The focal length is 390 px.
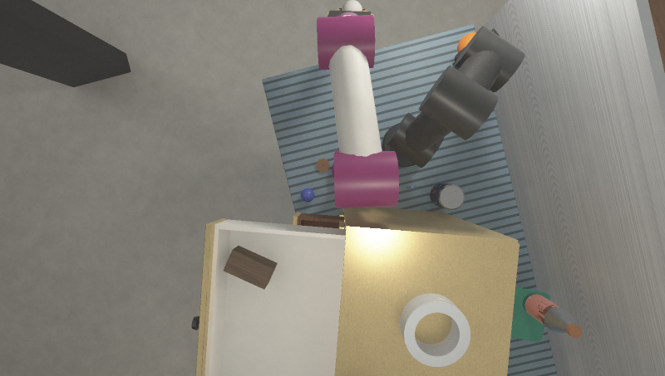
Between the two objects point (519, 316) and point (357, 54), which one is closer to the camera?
point (357, 54)

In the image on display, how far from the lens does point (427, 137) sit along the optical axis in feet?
2.916

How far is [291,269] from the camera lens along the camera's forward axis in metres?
0.840

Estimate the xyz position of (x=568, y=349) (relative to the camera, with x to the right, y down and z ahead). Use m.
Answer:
(0.753, 0.515, 1.265)

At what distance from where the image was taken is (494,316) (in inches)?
28.13

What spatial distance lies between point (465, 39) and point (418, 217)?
1.717 feet

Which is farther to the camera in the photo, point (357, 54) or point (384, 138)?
point (384, 138)

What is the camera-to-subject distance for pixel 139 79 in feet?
6.347

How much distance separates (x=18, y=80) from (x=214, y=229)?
191.4 cm

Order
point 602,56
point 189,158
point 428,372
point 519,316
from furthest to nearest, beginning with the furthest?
point 189,158 > point 519,316 > point 602,56 > point 428,372

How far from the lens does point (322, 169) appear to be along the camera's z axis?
1.210 m

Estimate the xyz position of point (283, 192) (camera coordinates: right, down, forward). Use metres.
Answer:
(-0.247, 0.024, 1.943)

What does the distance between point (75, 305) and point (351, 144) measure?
1.972m

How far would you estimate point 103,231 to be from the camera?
77.40 inches

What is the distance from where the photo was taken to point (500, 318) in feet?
2.344

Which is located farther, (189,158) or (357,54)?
(189,158)

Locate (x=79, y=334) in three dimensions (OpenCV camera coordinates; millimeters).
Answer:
(-1301, 751, 1987)

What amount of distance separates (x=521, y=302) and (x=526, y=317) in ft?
0.151

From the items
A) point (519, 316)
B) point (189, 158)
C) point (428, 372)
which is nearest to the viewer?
point (428, 372)

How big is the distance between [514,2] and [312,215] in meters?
0.799

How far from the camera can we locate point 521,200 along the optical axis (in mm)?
1329

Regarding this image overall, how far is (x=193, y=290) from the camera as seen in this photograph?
1969 mm

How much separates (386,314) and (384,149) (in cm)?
58.0
